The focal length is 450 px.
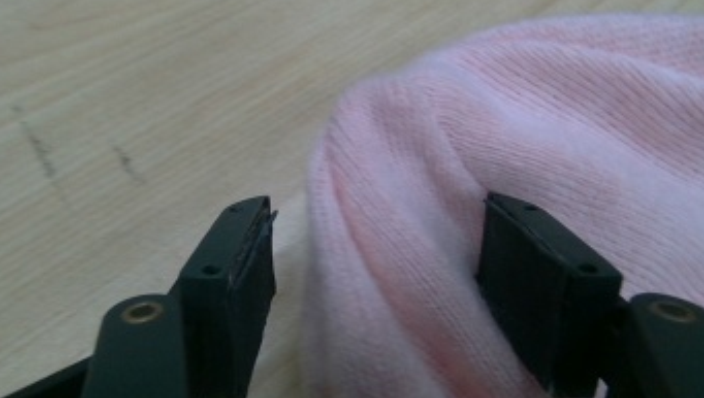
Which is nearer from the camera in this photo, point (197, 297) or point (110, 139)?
point (197, 297)

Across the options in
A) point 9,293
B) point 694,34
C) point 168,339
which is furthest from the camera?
point 694,34

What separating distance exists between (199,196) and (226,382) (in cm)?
7.4

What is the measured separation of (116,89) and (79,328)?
76 mm

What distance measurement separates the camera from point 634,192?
0.381 feet

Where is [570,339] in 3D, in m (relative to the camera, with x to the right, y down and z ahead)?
(0.037, 0.024, 0.077)

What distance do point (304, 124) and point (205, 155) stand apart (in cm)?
3.3

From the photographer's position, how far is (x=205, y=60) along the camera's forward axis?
14.9cm

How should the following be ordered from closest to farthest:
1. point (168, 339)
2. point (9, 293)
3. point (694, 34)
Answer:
point (168, 339) < point (9, 293) < point (694, 34)

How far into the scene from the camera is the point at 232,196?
135mm

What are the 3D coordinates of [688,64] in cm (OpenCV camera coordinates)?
(10.3, -4.1, 14.1)

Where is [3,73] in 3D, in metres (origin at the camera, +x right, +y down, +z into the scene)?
(-0.117, -0.042, 0.145)

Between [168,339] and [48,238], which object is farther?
[48,238]

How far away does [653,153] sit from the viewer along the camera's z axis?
128 mm

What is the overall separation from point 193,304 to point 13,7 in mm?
150

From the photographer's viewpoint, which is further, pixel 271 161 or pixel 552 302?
pixel 271 161

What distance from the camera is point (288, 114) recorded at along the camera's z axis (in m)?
0.145

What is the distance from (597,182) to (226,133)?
107 mm

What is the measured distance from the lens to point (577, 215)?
0.113 meters

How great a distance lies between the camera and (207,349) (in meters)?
0.072

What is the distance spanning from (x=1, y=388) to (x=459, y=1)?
186 millimetres

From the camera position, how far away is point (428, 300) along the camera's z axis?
3.80 inches

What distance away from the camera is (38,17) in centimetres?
15.2
